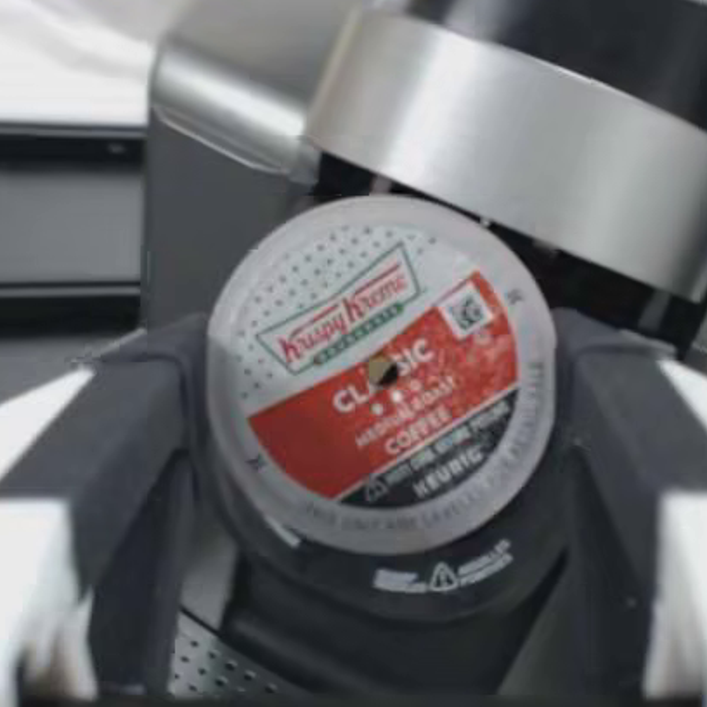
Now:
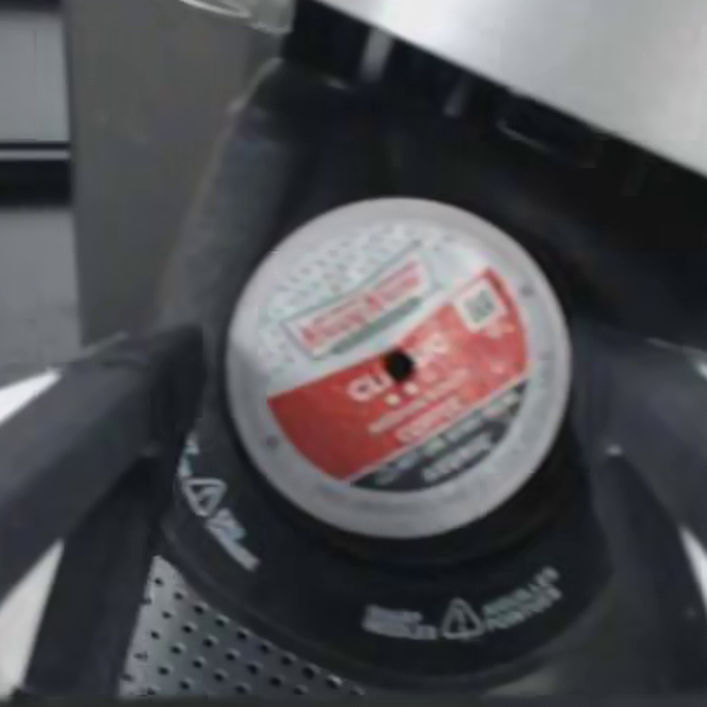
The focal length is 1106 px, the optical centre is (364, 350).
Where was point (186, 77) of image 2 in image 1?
[240, 216]
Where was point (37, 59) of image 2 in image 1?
[79, 213]
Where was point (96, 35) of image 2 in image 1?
[173, 188]
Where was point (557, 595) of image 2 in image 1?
[515, 550]
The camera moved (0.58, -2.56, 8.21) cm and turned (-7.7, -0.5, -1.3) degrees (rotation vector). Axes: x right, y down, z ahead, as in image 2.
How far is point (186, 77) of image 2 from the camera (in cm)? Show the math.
In image 1: (240, 216)
Lens distortion: small
Without the rotation = (240, 216) rotated by (7.7, 0.5, 1.3) degrees = (252, 59)
Parallax in x = 252 − 186 = 66 px
Pixels from centre = 252 − 364 = -112 px
Depth = (focal length × move right − pixels from centre × move ahead) / parallax = (1106 × 0.58 − (-112) × 8.21) / 66 = (641.48 − (-919.52)) / 66 = 1561 / 66 = 23.7 cm
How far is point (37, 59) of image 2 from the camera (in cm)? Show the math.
In image 1: (79, 213)
Lens distortion: small
Without the rotation = (79, 213) rotated by (7.7, 0.5, 1.3) degrees = (87, 53)
Parallax in x = 87 − 37 = 50 px
Pixels from centre = 87 − 364 = -277 px
Depth = (focal length × move right − pixels from centre × move ahead) / parallax = (1106 × 0.58 − (-277) × 8.21) / 50 = (641.48 − (-2274.17)) / 50 = 2915.65 / 50 = 58.3 cm
